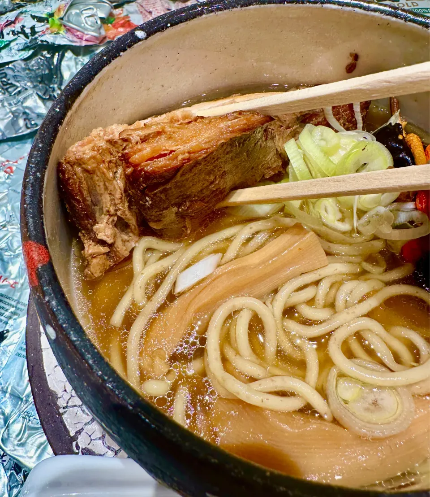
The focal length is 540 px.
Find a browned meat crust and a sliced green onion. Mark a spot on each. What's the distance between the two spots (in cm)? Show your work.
Browned meat crust: at (169, 174), depth ≈ 15.6 cm
Sliced green onion: at (365, 159), depth ≈ 17.6 cm
Difference in the image plane ≈ 6.2 cm
Depth difference = 17.6 - 15.6 = 2.0 cm
Straight-line distance = √(difference in the image plane² + depth difference²) = √(6.2² + 2.0²) = 6.5 cm
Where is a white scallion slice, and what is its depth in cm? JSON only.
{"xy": [368, 404], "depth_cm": 14.7}
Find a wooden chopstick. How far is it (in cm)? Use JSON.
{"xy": [329, 93], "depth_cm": 15.3}
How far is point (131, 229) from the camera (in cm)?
17.2
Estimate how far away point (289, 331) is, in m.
0.164
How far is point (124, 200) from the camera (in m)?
0.163
